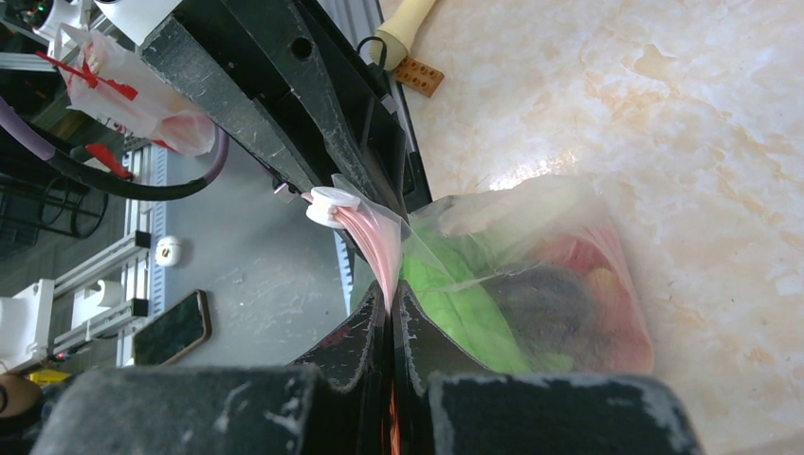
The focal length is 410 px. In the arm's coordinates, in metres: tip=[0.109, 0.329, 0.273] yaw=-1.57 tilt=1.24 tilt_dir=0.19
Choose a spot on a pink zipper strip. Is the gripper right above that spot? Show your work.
Pink zipper strip: pixel (374, 237)
Spot straight below the gripper: (522, 332)
Offset right in the picture ≈ 0.004 m
Offset up in the picture ≈ 0.013 m
Picture right, in the arm's axes = (cos(yaw), sin(yaw)) = (cos(-1.57), sin(-1.57)) = (0.001, -1.000)
Picture up, in the arm's axes = (-sin(yaw), cos(yaw)) = (1.000, 0.001)
Move = offset right × picture right + offset up × picture up = 0.004 × (0.001, -1.000) + 0.013 × (1.000, 0.001) = (0.013, -0.004) m
Target = tip + move = (0.109, 0.329) + (0.013, -0.004) = (0.122, 0.325) m
Length of the move = √(0.013² + (-0.004)²) = 0.014 m
Lined up (within 0.02 m)? 0.014 < 0.02, so yes
